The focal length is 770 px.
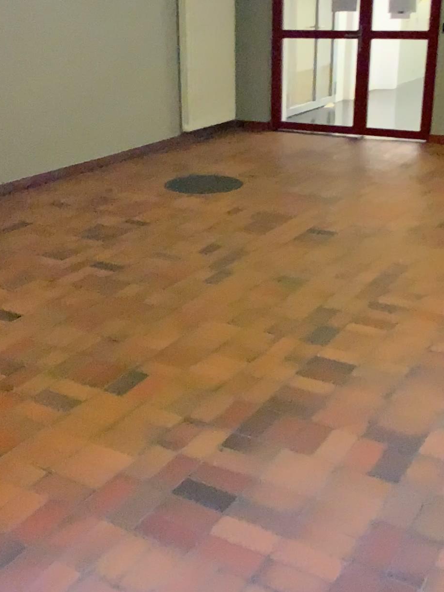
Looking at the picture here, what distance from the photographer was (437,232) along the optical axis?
4973mm

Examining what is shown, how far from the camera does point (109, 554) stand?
2.22 m

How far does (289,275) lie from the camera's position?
4299 millimetres

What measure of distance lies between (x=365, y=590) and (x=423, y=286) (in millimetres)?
2319

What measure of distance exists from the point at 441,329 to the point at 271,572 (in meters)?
1.83

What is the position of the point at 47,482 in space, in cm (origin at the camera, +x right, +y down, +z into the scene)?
(-57, 60, 253)

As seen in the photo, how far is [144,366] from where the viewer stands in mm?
3299

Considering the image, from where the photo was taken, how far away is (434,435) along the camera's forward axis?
110 inches

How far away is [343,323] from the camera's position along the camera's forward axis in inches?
146

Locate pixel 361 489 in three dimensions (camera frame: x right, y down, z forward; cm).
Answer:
(45, 62, 250)

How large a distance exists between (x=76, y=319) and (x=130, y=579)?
6.01 feet

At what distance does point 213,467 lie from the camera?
2612 mm

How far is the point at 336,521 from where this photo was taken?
92.4 inches

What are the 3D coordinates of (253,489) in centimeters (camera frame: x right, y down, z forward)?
(10, 62, 250)

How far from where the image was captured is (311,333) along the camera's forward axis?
360 centimetres
